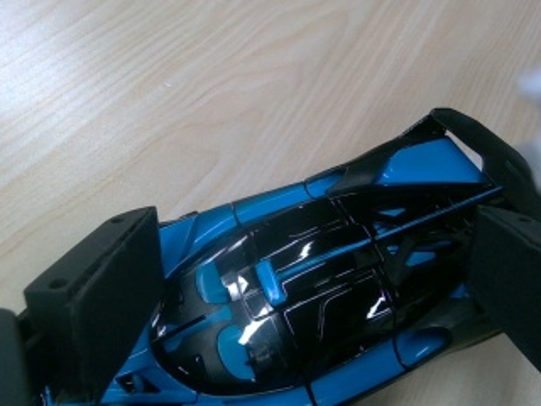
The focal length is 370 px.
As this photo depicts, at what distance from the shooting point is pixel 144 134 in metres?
0.158

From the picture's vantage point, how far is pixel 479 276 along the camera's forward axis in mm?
83

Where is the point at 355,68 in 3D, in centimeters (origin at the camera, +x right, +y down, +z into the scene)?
(4.3, -6.8, 18.4)

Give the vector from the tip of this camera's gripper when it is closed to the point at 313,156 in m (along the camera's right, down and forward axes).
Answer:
(0.006, -0.027, 0.040)

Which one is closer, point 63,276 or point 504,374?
point 63,276

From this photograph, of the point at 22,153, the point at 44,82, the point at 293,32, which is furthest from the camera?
the point at 293,32

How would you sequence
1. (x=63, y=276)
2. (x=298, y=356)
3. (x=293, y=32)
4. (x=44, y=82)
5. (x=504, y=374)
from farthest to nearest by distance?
(x=293, y=32) > (x=44, y=82) > (x=504, y=374) > (x=298, y=356) > (x=63, y=276)

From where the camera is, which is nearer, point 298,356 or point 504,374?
point 298,356

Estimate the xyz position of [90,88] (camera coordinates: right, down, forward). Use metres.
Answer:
(-0.084, -0.053, 0.172)

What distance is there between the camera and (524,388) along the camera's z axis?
0.108 m

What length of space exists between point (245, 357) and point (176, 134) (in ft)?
0.338

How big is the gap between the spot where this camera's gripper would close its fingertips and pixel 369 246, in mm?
24

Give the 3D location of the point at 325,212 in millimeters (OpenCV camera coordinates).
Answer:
(15, 3, 101)

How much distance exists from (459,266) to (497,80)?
0.132 meters

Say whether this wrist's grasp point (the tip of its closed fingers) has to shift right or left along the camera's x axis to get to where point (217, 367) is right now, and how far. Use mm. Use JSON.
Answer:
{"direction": "left", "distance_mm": 25}

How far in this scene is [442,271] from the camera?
96 mm

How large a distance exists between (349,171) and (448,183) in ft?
0.102

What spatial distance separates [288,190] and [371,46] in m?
0.121

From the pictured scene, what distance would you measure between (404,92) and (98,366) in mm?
168

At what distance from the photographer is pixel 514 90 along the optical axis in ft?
0.584

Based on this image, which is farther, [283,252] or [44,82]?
[44,82]

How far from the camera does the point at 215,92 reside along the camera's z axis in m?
0.173

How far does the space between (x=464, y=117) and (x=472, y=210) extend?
0.033 metres

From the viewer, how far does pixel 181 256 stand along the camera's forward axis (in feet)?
0.340

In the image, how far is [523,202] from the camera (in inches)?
3.82

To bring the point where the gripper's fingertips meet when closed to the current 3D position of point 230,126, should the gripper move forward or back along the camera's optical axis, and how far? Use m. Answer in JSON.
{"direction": "forward", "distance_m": 0.048}

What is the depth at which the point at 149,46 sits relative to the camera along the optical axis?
0.189 m
